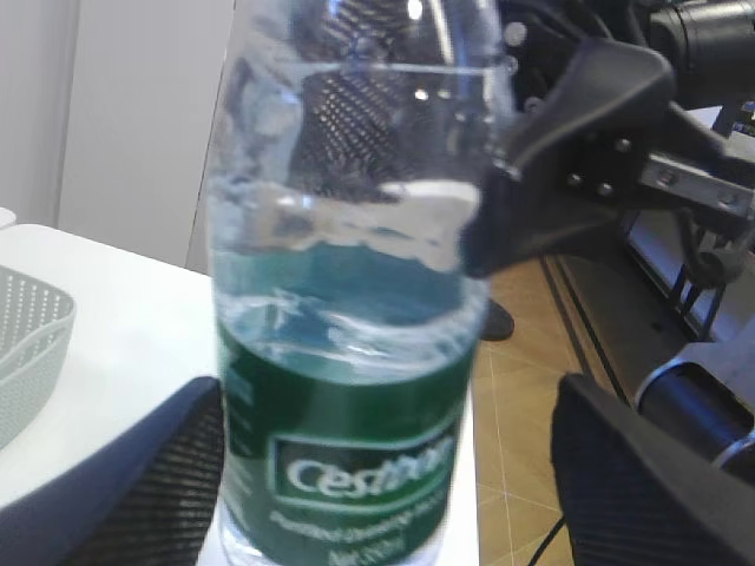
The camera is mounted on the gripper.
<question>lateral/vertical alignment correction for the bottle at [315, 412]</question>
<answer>Left 0.013 meters; up 0.011 meters.</answer>
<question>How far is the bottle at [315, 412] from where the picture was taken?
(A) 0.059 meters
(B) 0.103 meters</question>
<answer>(B) 0.103 meters</answer>
